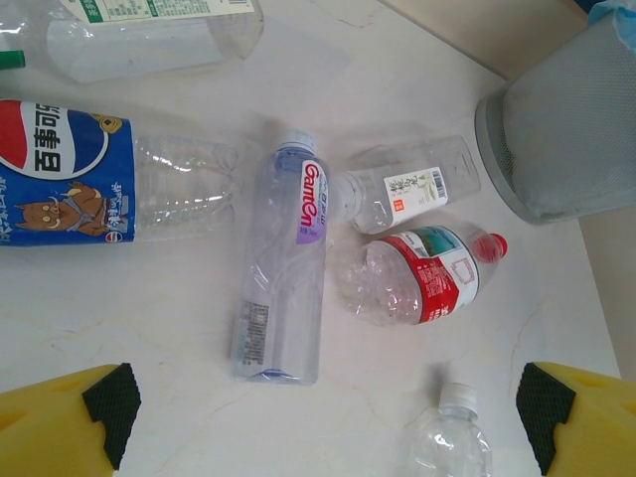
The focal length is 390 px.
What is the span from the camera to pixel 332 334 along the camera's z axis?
309 mm

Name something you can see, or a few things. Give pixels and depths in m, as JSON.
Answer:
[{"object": "purple-labelled bottle", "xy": [283, 273], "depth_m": 0.247}]

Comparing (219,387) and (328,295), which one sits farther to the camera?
(328,295)

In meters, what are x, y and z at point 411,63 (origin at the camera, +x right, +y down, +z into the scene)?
(0.119, -0.222, 0.493)

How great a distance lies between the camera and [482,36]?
60.0 centimetres

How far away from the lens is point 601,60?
41.9 centimetres

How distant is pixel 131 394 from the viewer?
0.092 meters

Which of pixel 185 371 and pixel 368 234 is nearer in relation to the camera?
pixel 185 371

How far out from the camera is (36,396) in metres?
0.074

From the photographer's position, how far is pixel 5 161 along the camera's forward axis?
0.176 m

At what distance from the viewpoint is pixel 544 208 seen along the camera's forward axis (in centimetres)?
52.6

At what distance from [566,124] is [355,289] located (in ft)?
1.130

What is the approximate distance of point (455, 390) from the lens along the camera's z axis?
1.105 ft

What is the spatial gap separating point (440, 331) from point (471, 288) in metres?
0.060

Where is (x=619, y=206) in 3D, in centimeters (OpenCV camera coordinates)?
(37.2, -3.9, 47.8)

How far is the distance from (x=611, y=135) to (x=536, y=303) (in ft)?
0.714

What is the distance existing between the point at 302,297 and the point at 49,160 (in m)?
0.154

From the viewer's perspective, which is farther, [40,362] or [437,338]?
[437,338]
